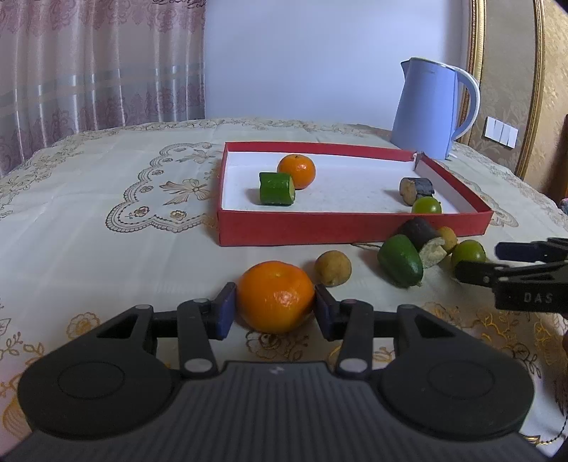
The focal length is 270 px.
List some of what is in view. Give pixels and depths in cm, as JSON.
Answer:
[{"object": "green tomato", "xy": [426, 205], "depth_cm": 24.3}, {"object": "red tray", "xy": [341, 225], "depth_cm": 21.3}, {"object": "orange tangerine", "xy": [276, 295], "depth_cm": 12.6}]

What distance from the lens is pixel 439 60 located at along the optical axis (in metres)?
0.801

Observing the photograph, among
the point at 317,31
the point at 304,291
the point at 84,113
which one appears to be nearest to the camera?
the point at 304,291

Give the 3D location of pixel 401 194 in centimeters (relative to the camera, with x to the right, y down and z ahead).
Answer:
(15.9, -4.0, 31.0)

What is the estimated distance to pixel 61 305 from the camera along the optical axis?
13.8cm

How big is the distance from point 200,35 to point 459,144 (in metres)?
1.271

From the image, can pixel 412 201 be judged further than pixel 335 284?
Yes

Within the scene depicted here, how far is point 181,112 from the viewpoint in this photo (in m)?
1.195

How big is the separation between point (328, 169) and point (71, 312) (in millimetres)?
346

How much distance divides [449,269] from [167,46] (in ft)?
4.276

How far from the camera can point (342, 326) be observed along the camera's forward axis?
3.96 inches

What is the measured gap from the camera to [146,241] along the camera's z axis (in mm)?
212

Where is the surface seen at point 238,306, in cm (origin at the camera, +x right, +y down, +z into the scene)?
(-2.0, 4.2, 13.5)

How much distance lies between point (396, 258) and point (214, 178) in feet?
0.773

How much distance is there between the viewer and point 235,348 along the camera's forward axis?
136 millimetres

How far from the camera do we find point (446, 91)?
0.443 metres

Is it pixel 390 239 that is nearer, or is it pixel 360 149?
pixel 390 239

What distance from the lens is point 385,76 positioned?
94.8cm
